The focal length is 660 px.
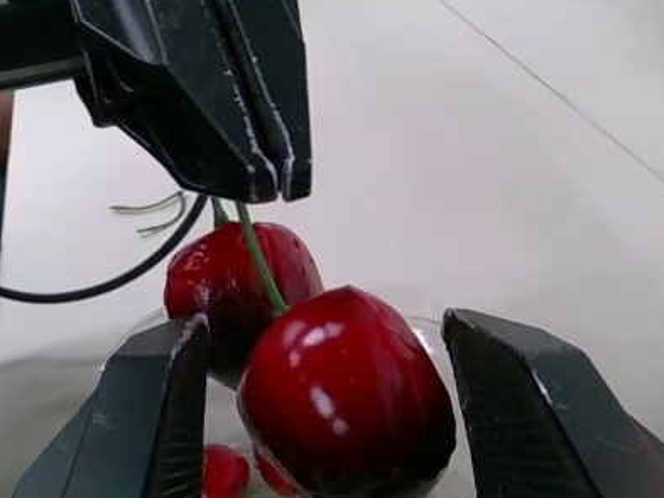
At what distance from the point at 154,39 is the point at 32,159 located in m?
0.427

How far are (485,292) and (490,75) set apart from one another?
213 millimetres

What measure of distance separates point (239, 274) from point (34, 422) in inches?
9.78

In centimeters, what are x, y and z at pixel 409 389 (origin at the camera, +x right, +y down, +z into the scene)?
(1.0, 1.8, 8.4)

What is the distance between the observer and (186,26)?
0.086m

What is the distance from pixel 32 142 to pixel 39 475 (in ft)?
1.557

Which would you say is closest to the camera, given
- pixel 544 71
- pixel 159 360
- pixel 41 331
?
pixel 159 360

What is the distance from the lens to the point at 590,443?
65 mm

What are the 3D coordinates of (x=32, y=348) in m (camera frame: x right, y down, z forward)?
(-0.155, 0.051, 0.329)

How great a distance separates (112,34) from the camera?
9.0cm

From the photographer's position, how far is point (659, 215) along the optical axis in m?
0.362

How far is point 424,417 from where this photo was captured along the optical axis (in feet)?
0.277

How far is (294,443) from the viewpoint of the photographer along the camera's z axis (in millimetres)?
83

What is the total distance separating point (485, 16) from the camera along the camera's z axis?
551 millimetres

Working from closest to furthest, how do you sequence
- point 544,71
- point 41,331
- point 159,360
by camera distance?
point 159,360, point 41,331, point 544,71

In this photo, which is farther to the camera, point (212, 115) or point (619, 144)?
point (619, 144)

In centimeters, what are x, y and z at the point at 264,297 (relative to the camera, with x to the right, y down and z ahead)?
(-1.0, 0.7, 10.0)

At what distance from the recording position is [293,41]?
0.295 feet

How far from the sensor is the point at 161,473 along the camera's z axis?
6.2 cm

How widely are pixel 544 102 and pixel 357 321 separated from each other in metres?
0.404

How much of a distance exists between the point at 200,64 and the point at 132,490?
52mm

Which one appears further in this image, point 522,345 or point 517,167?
point 517,167

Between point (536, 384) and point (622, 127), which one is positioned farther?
point (622, 127)
